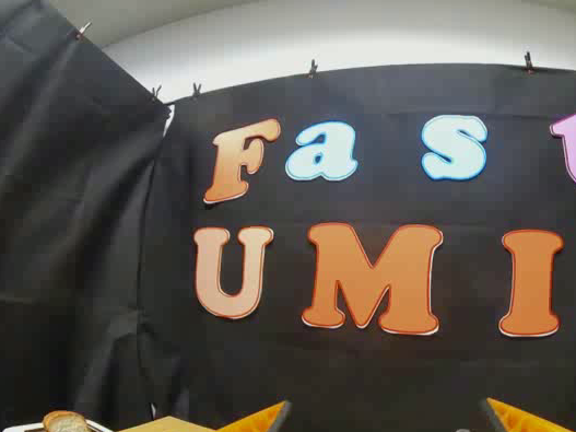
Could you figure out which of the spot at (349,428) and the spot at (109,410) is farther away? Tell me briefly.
I'd go with the spot at (109,410).
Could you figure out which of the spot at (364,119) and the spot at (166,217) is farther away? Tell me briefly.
I'd go with the spot at (166,217).
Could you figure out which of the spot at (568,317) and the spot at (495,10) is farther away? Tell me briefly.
I'd go with the spot at (495,10).
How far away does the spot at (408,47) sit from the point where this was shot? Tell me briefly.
Estimated at 138.8 centimeters.
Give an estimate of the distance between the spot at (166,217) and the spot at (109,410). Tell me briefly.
About 86.0 centimeters.
